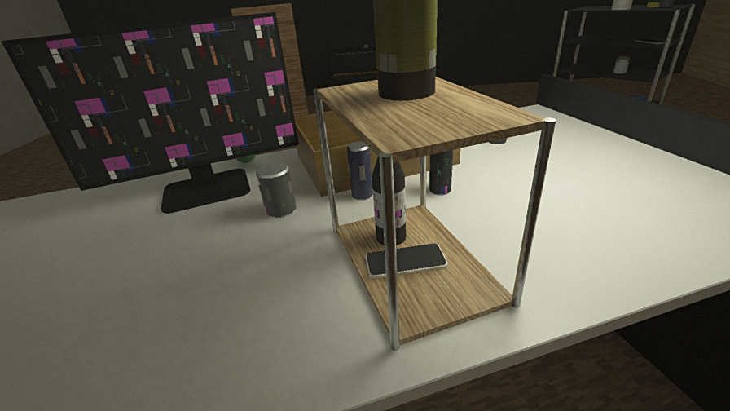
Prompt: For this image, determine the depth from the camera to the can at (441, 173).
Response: 860 millimetres

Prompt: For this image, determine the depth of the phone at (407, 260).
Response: 668 millimetres

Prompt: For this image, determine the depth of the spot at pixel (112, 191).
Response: 1053 millimetres

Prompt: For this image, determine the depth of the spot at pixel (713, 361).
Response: 1002 millimetres

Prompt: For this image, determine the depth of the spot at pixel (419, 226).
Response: 771 millimetres

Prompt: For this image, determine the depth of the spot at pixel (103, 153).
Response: 874 millimetres

